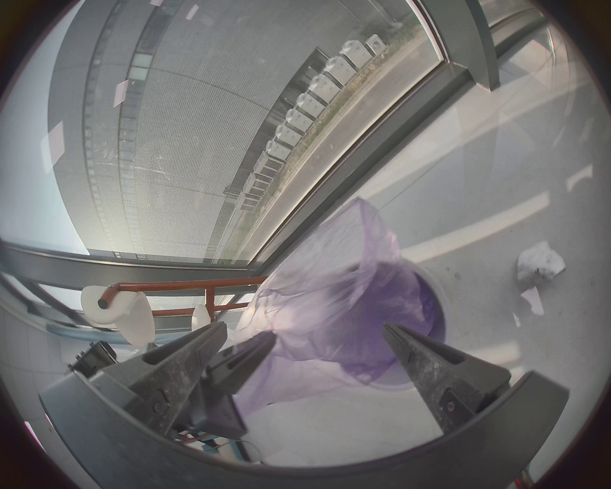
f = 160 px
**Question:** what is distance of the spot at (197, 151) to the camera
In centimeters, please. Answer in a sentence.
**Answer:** Measured from the camera, the spot at (197, 151) is 36.7 cm away.

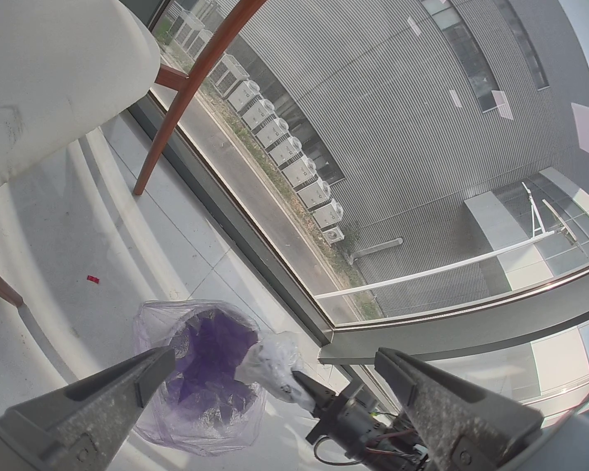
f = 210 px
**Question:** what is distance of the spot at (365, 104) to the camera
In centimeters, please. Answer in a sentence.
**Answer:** Measured from the camera, the spot at (365, 104) is 46.1 cm away.

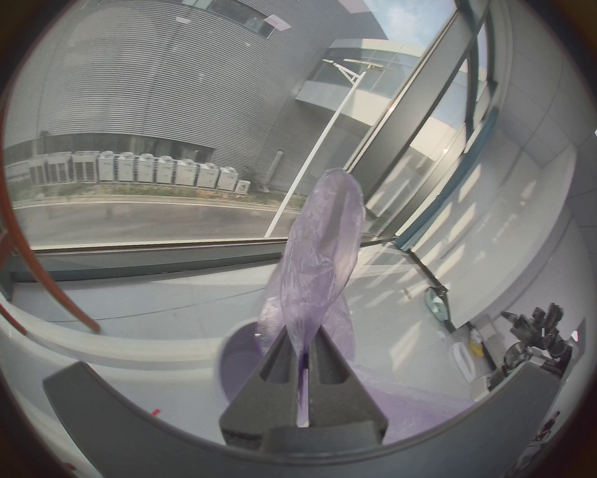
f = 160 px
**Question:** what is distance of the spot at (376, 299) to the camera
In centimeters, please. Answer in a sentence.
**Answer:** Measured from the camera, the spot at (376, 299) is 100.3 cm away.

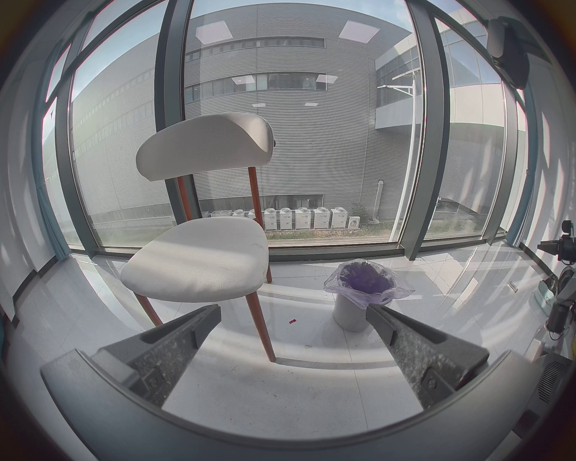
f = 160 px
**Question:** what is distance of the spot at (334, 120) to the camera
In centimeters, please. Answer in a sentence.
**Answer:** Measured from the camera, the spot at (334, 120) is 68.8 cm away.

